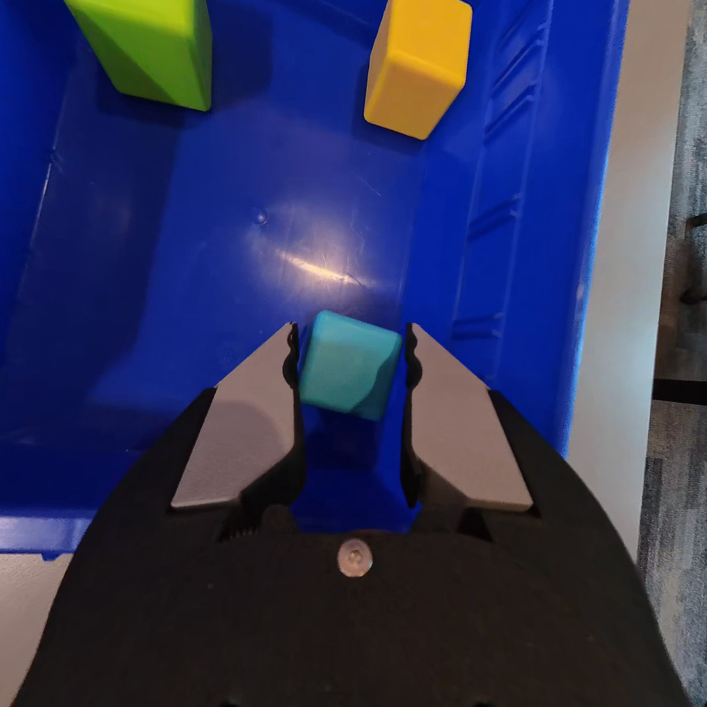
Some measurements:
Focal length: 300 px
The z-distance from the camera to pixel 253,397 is 89 millimeters.
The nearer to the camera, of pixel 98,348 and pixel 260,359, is pixel 260,359.
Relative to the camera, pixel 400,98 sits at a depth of 156 millimeters.
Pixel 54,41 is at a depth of 127 millimeters.
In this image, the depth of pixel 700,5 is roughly 1405 millimeters.
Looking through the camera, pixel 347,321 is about 119 millimeters away.
